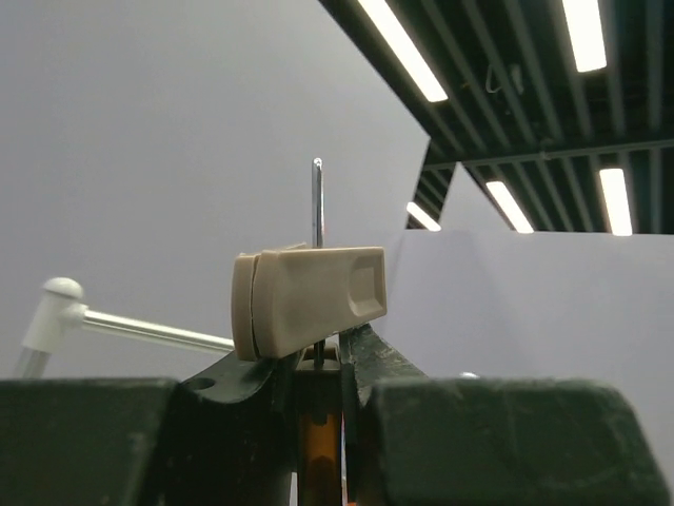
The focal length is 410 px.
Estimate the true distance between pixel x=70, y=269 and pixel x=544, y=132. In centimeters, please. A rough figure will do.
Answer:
264 centimeters.
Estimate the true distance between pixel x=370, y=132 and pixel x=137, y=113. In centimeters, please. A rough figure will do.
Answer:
53 centimeters.
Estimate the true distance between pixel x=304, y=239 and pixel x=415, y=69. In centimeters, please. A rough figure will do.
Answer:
157 centimeters.
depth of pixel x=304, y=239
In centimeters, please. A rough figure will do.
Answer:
82 centimeters.
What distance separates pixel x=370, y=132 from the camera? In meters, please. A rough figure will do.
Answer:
0.94 meters.
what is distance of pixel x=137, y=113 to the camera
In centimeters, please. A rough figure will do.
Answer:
55 centimeters.
